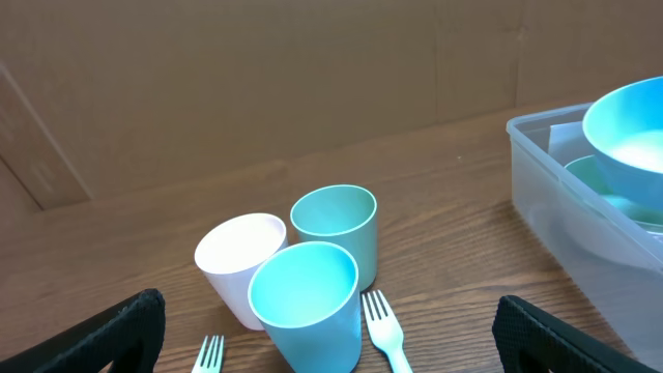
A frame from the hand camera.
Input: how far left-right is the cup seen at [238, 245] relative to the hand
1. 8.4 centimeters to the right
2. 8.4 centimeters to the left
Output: 2.
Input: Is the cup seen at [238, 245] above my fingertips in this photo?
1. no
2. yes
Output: 2.
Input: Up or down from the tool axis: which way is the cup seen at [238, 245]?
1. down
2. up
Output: 1.
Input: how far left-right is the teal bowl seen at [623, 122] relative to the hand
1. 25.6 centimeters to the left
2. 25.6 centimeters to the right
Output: 2.
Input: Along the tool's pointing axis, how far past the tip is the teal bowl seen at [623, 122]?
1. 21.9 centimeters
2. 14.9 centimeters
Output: 1.
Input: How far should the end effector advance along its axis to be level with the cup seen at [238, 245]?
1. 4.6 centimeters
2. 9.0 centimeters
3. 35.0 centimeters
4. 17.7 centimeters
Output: 4.
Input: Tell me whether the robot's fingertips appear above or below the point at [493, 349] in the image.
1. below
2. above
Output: 2.
